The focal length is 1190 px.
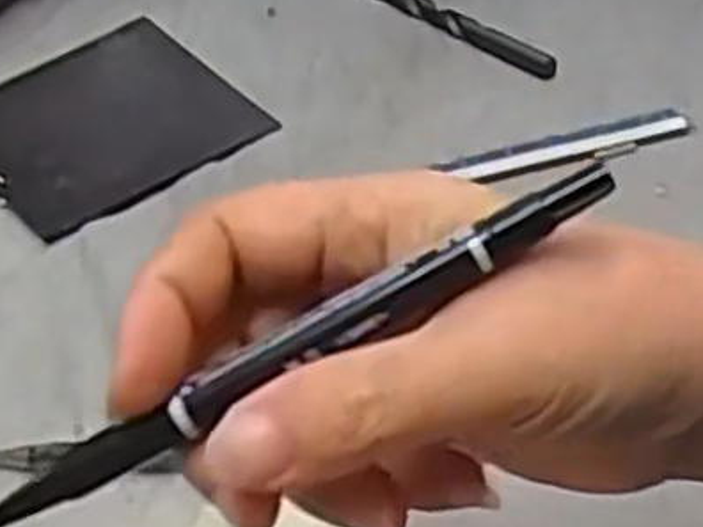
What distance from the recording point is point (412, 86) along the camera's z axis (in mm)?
481

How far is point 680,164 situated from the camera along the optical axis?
43.0cm

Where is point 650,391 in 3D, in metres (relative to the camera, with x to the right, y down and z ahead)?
(0.056, 0.024, 0.221)

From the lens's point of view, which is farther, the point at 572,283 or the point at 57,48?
the point at 57,48

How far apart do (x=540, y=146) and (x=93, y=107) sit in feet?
0.586

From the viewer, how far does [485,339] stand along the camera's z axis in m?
0.216

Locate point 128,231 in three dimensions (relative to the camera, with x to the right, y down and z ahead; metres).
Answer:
(-0.077, -0.012, 0.429)

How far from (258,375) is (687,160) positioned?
0.258 meters

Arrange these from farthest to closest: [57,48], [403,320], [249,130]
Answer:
[57,48] → [249,130] → [403,320]

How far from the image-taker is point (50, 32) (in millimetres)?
526

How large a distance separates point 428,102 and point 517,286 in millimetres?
261

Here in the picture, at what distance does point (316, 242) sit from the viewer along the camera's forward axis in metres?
0.231

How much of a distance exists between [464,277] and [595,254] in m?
0.027

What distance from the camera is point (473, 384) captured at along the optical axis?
0.213 metres

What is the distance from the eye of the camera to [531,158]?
1.428 feet

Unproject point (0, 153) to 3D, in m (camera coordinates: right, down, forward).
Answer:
(-0.131, -0.042, 0.464)

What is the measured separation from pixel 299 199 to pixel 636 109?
0.250m

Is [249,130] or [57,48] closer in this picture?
[249,130]

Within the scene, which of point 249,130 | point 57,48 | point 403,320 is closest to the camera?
point 403,320

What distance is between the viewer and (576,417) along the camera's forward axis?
0.219 meters

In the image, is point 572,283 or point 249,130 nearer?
point 572,283

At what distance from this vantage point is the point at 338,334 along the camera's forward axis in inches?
8.73
